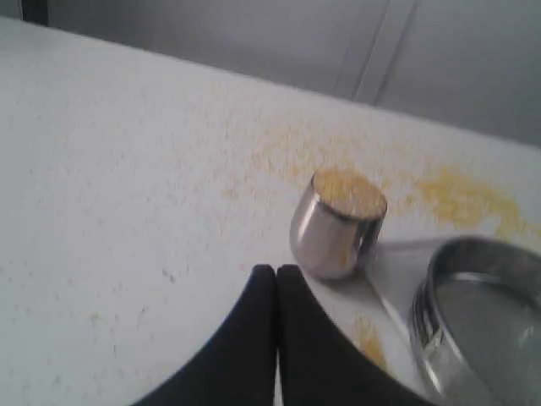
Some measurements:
Operator: The gripper needs to line up with the small steel cup; what side-to-side move does that take (millimeters)?
Robot: 47 mm right
Operator: Estimate how far from the lens the small steel cup is. Use millimeters.
Robot: 331 mm
